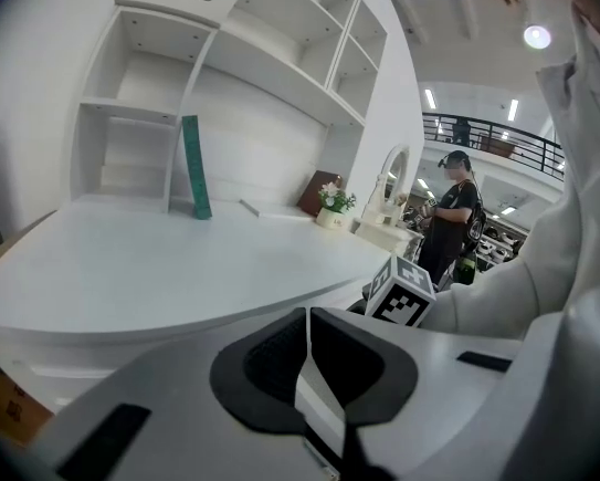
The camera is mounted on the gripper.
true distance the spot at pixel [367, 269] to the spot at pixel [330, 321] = 38.0cm
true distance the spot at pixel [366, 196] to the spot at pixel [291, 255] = 123.2cm
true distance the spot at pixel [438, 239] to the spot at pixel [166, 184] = 161.2cm
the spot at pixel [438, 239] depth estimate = 108.3cm
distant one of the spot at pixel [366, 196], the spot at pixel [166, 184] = the spot at pixel [366, 196]
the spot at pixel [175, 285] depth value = 19.4cm
